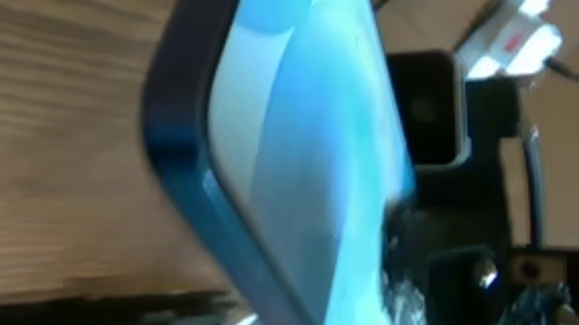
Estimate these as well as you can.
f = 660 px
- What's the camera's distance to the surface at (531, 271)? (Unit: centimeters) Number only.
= 21.4
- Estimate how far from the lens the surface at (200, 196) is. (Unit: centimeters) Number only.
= 6.8
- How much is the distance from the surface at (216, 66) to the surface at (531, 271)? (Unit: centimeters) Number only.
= 17.2
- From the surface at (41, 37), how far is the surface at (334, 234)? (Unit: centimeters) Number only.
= 19.9
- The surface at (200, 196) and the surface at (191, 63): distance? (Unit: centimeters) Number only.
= 1.4
